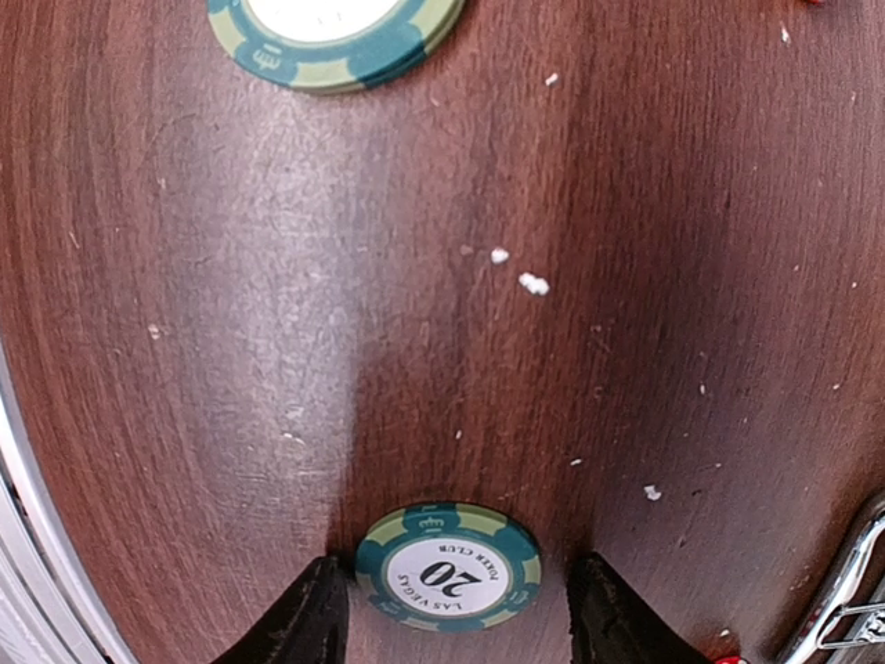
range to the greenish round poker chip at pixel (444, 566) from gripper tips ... 7 millimeters.
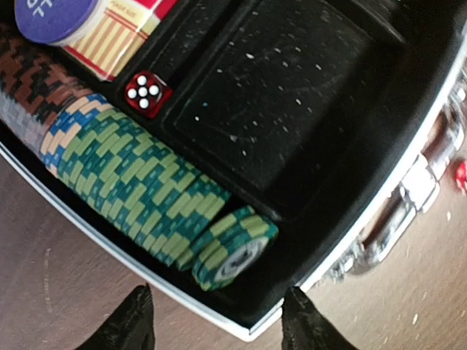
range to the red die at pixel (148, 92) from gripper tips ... 86 millimeters.
